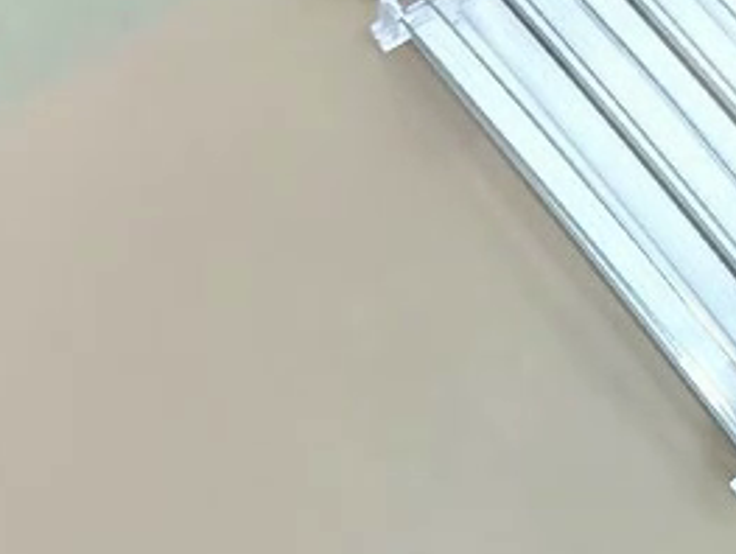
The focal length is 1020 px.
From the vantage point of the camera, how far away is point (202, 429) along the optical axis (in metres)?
0.565

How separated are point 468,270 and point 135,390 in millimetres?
207

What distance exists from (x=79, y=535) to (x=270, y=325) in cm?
16.2

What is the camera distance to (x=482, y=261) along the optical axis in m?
0.602

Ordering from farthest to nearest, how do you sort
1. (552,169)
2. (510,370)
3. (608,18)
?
(608,18) > (552,169) > (510,370)

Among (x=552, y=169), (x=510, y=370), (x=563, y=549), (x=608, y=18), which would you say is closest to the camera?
(x=563, y=549)

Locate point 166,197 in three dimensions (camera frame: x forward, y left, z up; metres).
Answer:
(0.613, 0.123, 0.050)

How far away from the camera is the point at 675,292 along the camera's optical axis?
0.588 metres

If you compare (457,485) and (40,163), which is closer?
(457,485)

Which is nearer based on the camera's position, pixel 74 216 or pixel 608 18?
pixel 74 216

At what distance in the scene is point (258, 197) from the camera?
0.614m

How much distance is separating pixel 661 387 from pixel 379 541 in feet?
0.619

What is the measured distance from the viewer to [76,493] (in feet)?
1.811

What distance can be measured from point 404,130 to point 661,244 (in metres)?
0.174

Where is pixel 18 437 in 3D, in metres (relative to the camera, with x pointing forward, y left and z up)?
(0.563, 0.205, -0.088)

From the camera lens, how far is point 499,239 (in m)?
0.607

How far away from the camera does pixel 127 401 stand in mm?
570

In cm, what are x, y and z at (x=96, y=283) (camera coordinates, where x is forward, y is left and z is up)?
(59.4, 16.3, -0.1)

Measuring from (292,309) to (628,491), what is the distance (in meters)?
0.220

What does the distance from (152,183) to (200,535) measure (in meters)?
0.215

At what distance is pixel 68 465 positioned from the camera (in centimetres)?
55.8

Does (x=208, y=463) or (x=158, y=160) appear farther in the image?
(x=158, y=160)

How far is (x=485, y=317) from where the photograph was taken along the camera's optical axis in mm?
590
